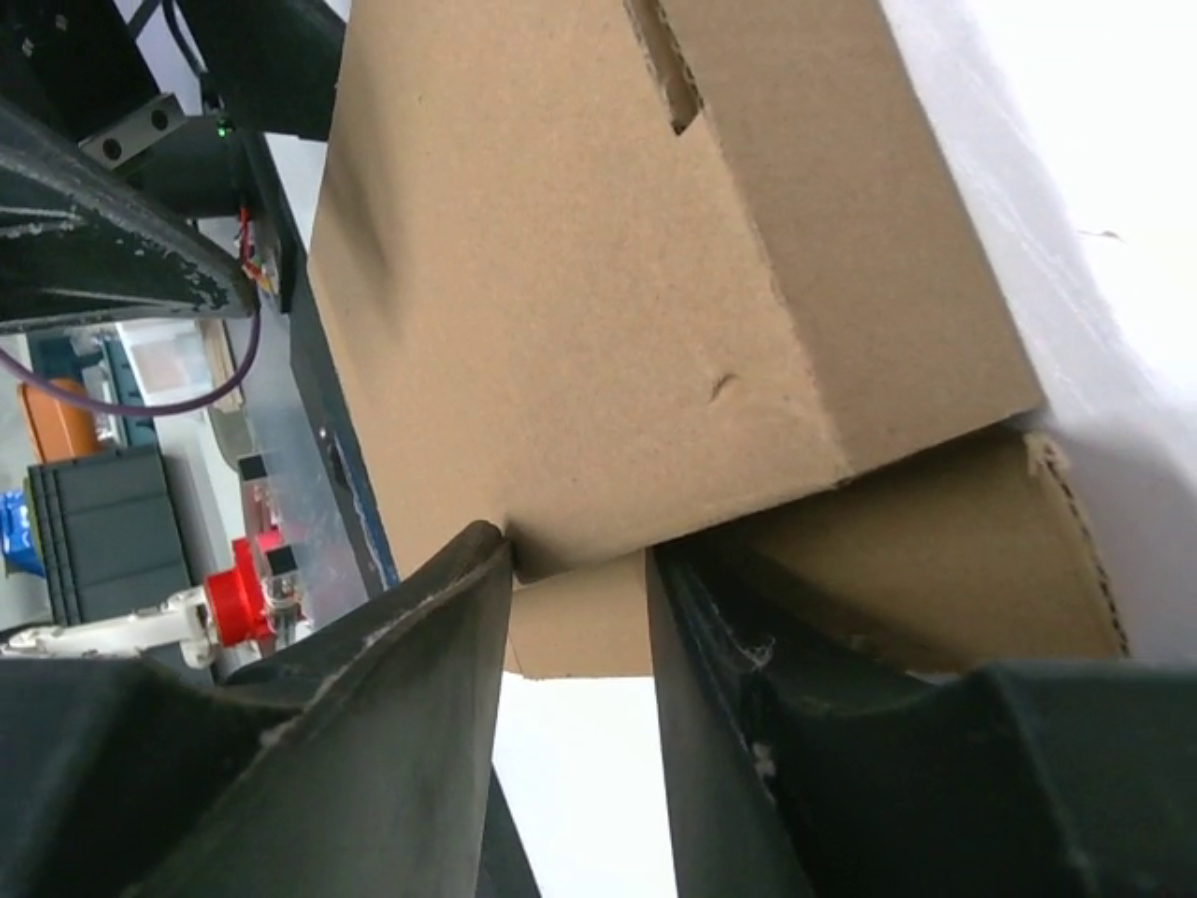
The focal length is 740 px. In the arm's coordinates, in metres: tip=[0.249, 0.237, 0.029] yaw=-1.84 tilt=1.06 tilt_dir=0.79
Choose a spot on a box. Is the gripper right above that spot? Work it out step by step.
Box: at (655, 281)
Going straight down, the gripper lands at: (581, 535)
Error right in the image ≈ 0.039 m
Error up in the image ≈ 0.059 m
Image right, in the arm's axes = (cos(yaw), sin(yaw)) = (cos(-1.84), sin(-1.84)) = (-0.266, -0.964)
Image up, in the arm's axes = (-sin(yaw), cos(yaw)) = (0.964, -0.266)
Move = error right * image right + error up * image up = 0.039 * (-0.266, -0.964) + 0.059 * (0.964, -0.266) = (0.047, -0.053) m
Target = tip + move = (0.249, 0.237) + (0.047, -0.053) = (0.296, 0.184) m
Length of the move = sqrt(0.047^2 + (-0.053)^2) = 0.071 m
Lined up (within 0.02 m)? 0.071 >= 0.02, so no
